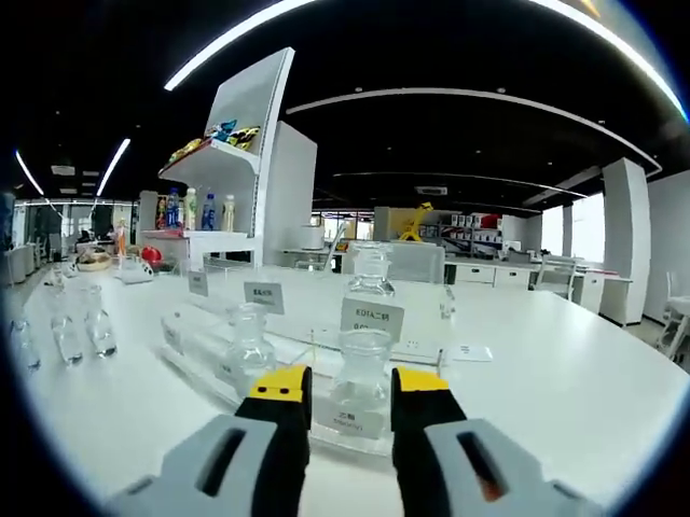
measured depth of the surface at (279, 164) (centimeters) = 278
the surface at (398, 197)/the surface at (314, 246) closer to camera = surface at (314, 246)
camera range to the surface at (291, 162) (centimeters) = 300
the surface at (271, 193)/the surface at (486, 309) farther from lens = surface at (271, 193)
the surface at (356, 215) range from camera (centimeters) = 570
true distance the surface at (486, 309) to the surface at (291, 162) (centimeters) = 318
